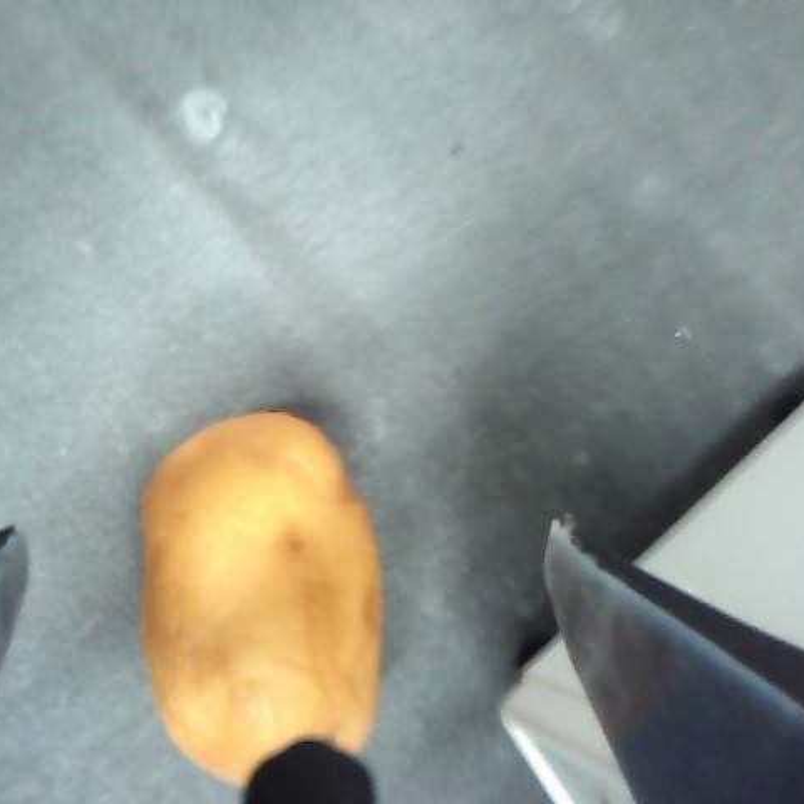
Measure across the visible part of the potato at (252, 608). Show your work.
Physical size ≈ 5.7 cm
Endpoints: (143, 608), (381, 608)
Size in pixels = 381 - 143 = 238 px
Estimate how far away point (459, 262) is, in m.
0.26
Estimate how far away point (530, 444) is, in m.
0.26
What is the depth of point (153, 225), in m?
0.23
